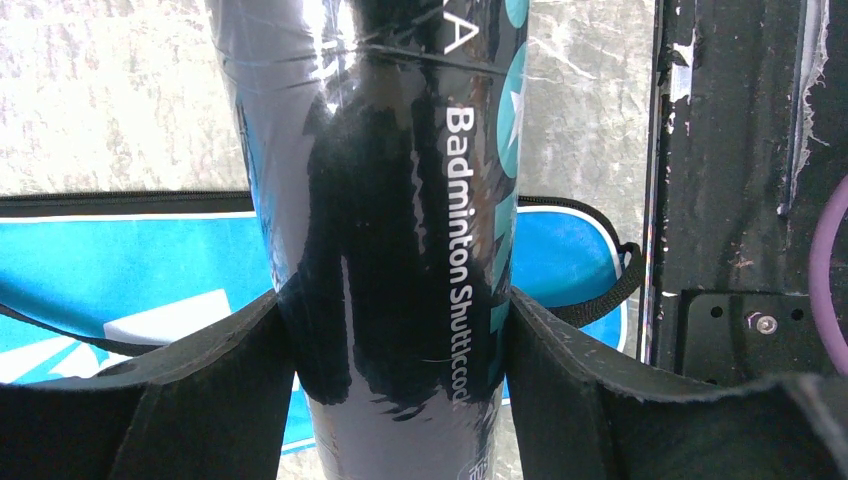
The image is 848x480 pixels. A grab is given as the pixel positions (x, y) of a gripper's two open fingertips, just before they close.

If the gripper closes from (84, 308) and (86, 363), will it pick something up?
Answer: Yes

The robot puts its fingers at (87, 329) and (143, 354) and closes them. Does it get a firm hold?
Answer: No

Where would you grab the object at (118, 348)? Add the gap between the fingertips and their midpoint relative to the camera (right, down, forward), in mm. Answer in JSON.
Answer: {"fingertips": [[97, 359], [101, 318]], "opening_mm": 26, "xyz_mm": [-196, 58, 259]}

